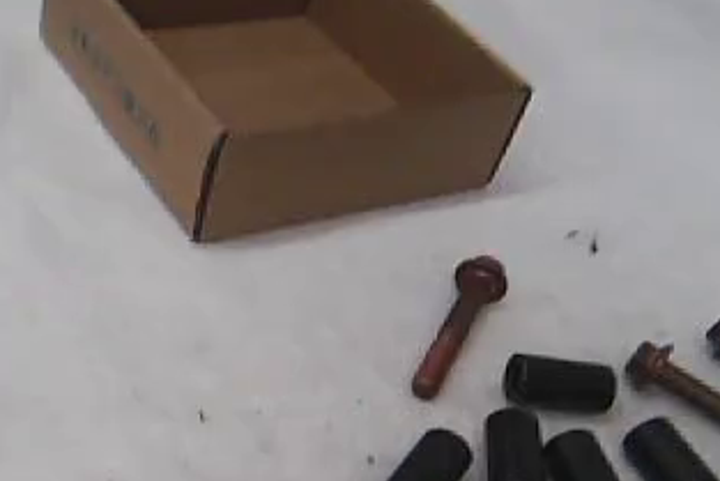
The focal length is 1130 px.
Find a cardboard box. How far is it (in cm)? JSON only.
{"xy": [258, 60], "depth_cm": 50.2}
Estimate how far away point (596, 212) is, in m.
0.465
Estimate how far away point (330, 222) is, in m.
0.428
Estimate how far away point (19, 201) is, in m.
0.405
